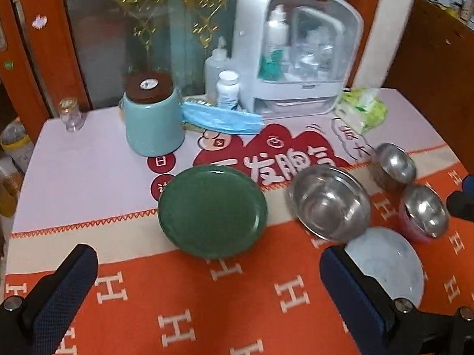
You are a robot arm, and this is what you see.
### Before the grasp: does the green plate seen at (213, 211) fit within a 38 centimeters grip aperture?
yes

### Before the grasp: does the teal canister seen at (150, 98) fit within a 7.9 centimeters grip aperture?
no

### Guess the length of the teal canister seen at (150, 98).
Estimated 16.0 centimeters.

### Tell me the distance from the camera to the green plate seen at (213, 211).
Depth: 43.6 centimeters.

